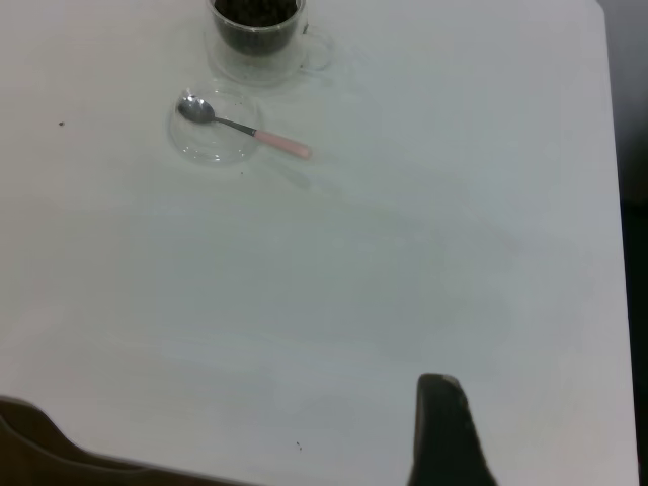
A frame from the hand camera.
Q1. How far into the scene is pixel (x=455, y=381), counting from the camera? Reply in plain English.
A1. It's about 47.2 cm away.

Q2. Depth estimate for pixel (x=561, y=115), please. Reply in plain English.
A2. Looks like 61.7 cm.

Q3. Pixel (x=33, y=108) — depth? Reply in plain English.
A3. I'd estimate 56.0 cm.

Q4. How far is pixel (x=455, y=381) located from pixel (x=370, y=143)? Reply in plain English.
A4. Roughly 23.4 cm in a straight line.

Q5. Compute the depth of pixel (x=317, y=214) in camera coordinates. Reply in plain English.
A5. I'd estimate 53.7 cm.

